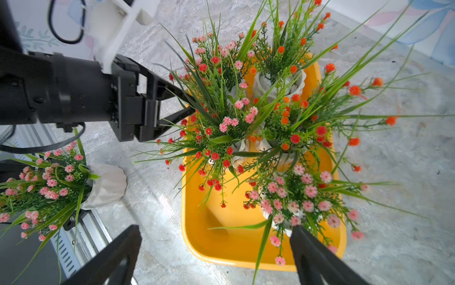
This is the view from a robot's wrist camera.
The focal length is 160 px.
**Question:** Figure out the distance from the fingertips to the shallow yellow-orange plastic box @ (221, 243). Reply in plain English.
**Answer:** Right now, the shallow yellow-orange plastic box @ (221, 243) is 0.247 metres from the gripper tips.

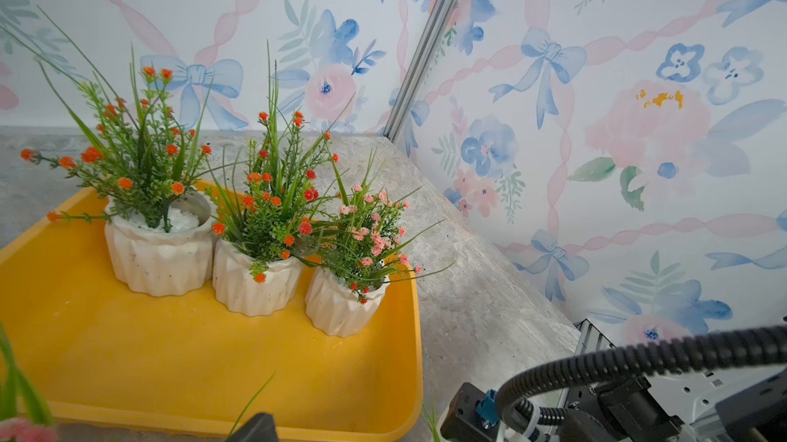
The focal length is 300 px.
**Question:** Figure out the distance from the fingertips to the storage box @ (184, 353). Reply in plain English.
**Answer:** Right now, the storage box @ (184, 353) is 0.302 metres from the gripper tips.

